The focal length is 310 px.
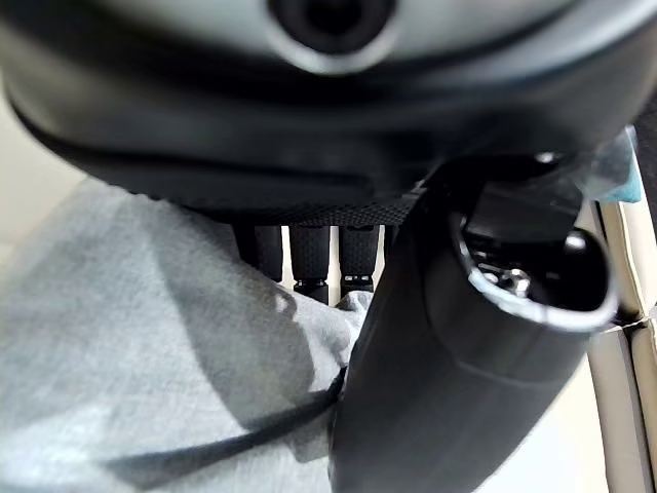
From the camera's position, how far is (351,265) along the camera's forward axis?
136 millimetres

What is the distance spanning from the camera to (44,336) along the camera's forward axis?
8.0cm

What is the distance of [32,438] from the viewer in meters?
0.070

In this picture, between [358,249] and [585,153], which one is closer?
[585,153]

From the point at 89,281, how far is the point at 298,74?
0.082m

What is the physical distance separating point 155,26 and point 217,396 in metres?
0.085

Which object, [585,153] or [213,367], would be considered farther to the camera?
[213,367]

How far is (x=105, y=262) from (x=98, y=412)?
40 millimetres

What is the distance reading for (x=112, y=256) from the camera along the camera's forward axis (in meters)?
0.090

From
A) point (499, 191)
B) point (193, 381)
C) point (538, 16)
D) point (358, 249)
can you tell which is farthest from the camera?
point (358, 249)

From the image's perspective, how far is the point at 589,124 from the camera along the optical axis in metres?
0.057

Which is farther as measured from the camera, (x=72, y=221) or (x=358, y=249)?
(x=358, y=249)

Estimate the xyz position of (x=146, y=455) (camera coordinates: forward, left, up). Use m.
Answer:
(0.077, 0.049, -0.049)

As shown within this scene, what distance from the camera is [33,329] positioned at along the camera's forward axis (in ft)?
0.263

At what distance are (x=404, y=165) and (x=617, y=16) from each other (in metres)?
0.037

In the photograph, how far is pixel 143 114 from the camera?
0.054 meters

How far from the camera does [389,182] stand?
69 millimetres

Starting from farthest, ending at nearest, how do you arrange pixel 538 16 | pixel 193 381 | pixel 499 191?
pixel 193 381, pixel 499 191, pixel 538 16

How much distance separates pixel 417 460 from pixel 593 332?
0.060m

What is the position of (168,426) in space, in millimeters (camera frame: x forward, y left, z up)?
(81, 45, -44)

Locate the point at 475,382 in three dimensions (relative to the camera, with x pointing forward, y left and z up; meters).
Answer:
(0.068, -0.029, -0.027)

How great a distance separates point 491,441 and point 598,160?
0.238 feet

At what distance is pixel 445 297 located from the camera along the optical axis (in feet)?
0.216
